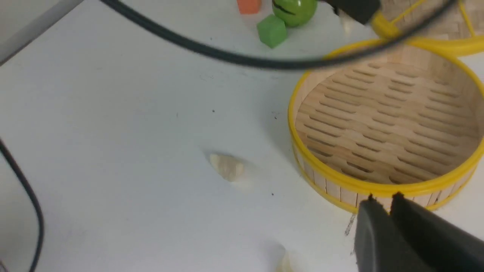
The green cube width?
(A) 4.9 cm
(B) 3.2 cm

(A)

